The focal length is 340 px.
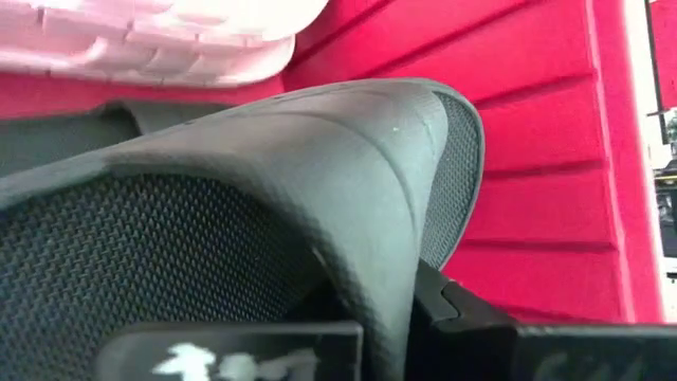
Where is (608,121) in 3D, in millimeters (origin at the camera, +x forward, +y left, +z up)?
(115, -91, 24)

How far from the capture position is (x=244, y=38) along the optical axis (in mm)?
172

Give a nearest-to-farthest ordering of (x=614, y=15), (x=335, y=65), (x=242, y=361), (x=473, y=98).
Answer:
(x=242, y=361), (x=614, y=15), (x=473, y=98), (x=335, y=65)

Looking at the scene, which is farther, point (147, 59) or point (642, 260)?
point (147, 59)

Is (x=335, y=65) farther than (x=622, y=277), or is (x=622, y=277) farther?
(x=335, y=65)

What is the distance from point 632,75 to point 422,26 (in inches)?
3.30

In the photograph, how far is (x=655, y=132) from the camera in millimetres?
1848

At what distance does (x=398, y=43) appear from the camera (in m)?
0.17

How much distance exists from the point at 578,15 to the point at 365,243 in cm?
11.1

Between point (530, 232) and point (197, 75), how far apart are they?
18.5 cm

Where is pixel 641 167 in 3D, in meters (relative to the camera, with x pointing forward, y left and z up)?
(0.112, -0.100, 0.008)

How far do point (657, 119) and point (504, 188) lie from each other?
2.42 meters

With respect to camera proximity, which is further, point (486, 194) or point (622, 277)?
point (486, 194)

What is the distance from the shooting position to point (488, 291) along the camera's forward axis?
0.512 ft

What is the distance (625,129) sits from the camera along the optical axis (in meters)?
0.11

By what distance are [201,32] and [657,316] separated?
8.09 inches

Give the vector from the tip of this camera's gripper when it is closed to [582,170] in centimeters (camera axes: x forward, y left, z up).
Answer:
(1.3, -7.7, 2.6)

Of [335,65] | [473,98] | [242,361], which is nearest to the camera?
[242,361]

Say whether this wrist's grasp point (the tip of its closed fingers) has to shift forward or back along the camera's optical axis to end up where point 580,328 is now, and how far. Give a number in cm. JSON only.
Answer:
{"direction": "back", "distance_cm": 7.5}

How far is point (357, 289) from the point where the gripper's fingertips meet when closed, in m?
0.04

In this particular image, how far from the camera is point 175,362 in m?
0.04

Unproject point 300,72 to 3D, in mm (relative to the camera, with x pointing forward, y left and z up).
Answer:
(224, 26, 78)

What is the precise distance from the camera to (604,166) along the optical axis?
0.387 feet

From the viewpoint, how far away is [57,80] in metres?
0.16

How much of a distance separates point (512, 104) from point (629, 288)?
7.8 cm

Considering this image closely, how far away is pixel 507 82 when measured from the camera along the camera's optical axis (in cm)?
13.5

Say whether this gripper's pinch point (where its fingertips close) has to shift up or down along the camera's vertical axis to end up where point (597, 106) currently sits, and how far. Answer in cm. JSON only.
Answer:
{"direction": "up", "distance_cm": 4.8}
